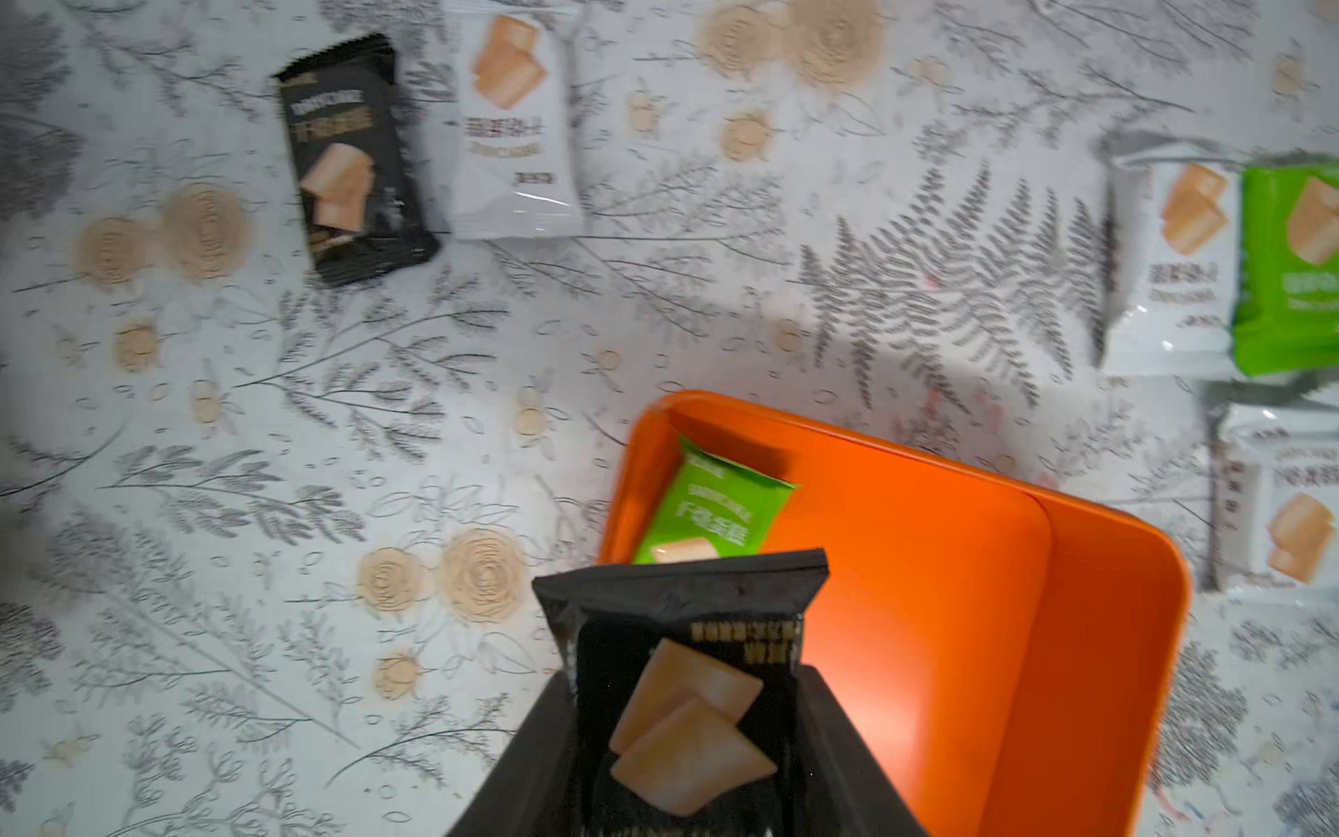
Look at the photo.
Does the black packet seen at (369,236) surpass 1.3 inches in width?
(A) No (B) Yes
B
